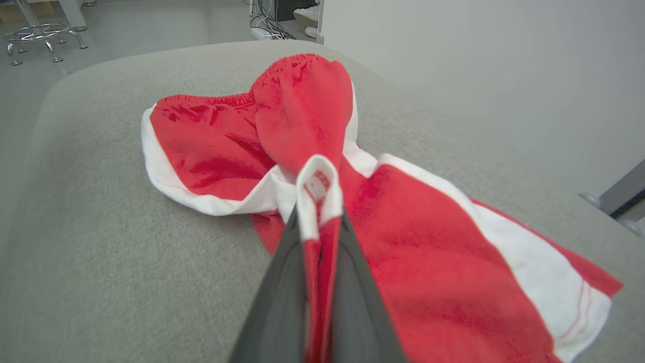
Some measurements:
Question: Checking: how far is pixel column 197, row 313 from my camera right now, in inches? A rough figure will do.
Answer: Depth: 5 in.

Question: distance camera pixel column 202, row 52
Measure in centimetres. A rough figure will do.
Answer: Looks like 38 cm.

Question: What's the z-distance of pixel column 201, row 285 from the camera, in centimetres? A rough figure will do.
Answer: Around 14 cm.

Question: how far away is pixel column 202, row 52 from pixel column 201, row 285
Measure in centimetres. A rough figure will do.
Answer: Around 37 cm, point to point.

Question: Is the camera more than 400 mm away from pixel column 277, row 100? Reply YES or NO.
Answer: NO

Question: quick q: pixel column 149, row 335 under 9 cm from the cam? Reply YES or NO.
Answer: NO

